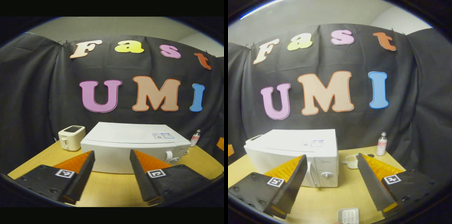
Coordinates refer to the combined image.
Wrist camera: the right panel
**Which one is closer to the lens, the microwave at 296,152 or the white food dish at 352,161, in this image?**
The microwave

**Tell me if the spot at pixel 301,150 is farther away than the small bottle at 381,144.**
No

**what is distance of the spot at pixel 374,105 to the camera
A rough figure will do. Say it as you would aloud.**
Six hundred ninety-two millimetres

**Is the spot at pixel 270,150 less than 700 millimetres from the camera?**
Yes

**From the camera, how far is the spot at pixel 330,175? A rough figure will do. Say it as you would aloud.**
Three hundred six millimetres

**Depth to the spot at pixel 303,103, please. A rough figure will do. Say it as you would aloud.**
Six hundred fifty-one millimetres

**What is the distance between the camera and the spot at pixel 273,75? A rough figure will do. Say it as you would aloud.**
Five hundred ninety-eight millimetres

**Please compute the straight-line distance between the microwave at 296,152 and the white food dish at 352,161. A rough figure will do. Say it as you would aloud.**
Four hundred ten millimetres

